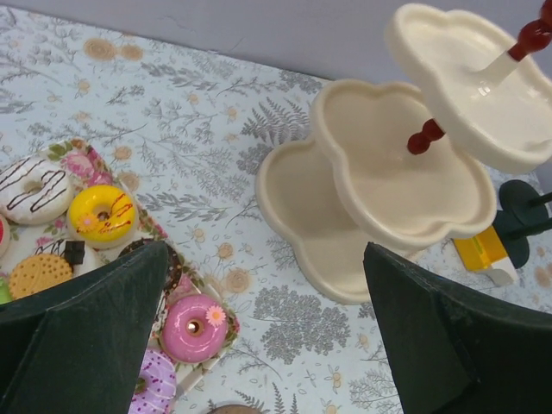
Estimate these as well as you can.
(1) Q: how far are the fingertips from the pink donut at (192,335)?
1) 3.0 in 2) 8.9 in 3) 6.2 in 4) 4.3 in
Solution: 2)
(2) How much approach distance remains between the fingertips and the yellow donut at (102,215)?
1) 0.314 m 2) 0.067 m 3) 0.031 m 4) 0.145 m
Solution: 4)
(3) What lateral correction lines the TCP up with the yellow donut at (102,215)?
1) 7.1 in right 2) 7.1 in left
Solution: 2)
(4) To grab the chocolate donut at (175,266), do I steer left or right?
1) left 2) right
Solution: 1)
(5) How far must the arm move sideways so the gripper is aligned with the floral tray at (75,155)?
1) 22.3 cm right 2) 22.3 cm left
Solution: 2)
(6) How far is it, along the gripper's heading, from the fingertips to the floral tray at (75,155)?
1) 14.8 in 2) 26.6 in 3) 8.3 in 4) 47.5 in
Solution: 3)
